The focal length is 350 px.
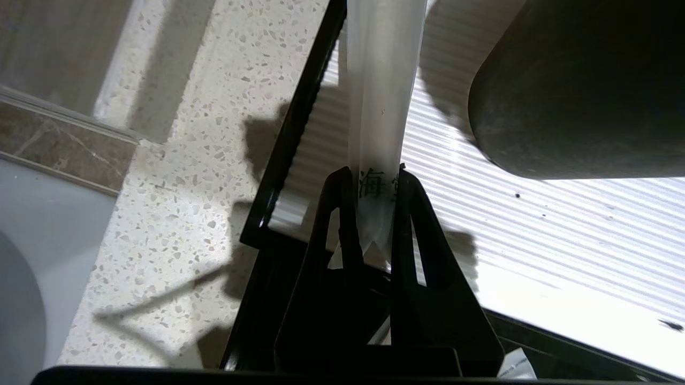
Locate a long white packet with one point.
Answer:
[382, 81]

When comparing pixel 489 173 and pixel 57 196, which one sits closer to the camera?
pixel 489 173

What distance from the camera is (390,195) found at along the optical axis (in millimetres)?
122

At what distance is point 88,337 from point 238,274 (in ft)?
0.328

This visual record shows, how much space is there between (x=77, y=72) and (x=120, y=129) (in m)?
0.032

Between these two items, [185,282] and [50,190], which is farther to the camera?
[50,190]

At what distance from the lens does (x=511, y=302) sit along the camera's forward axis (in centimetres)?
15.2

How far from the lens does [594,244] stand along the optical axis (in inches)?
6.00

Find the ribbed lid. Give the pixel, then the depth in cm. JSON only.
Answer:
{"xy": [535, 223], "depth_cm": 15.4}

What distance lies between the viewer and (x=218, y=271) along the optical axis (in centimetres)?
21.3

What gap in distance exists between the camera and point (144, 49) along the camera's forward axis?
181 millimetres

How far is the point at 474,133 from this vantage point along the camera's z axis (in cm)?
15.2

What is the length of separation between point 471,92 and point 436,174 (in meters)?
0.039

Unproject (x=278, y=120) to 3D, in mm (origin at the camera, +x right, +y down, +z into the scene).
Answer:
(-40, -47, 216)

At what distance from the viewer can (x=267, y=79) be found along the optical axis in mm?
218

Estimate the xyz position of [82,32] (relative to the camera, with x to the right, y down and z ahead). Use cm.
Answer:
(-11.3, -7.1, 15.0)

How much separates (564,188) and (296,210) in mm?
121

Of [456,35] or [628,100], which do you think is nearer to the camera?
[628,100]

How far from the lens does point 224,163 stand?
0.706 ft
